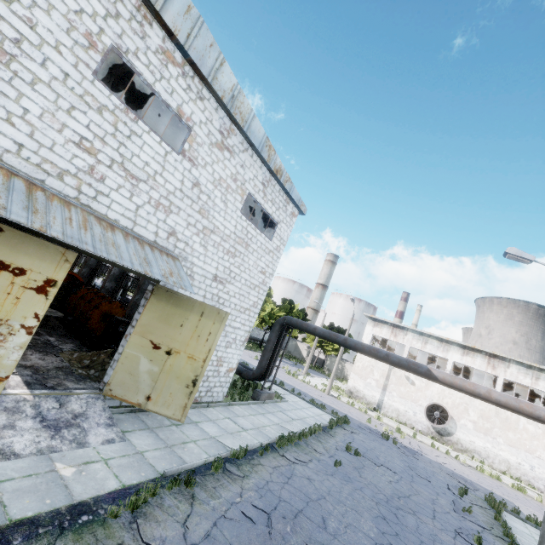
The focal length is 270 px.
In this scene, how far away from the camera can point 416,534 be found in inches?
345

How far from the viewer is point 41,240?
229 inches

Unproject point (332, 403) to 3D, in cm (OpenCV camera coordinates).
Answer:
(551, 1200, 2502)

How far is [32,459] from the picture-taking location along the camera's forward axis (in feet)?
18.7

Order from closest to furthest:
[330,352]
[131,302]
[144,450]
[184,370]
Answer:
[144,450]
[184,370]
[131,302]
[330,352]

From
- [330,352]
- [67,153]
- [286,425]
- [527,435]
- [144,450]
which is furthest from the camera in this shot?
[330,352]

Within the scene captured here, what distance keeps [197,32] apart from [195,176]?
4192 millimetres

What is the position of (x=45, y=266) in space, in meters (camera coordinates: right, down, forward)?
(-4.87, -0.12, 5.85)

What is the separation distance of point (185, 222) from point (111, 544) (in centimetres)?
826

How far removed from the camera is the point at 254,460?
9281 mm

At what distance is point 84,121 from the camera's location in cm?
684

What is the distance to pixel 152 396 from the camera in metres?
8.87

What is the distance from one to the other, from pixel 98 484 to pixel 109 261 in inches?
213

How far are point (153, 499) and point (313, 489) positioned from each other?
5.45m

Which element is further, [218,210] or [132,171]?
[218,210]

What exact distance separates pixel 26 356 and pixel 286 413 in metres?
12.6

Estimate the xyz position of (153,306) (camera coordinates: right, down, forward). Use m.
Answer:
(-4.03, 1.14, 9.23)

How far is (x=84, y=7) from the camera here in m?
6.38

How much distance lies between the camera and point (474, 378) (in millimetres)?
38219

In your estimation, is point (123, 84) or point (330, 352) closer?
point (123, 84)

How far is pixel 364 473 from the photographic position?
1197 cm

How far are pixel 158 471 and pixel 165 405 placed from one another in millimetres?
2211

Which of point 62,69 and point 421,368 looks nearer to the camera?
point 62,69
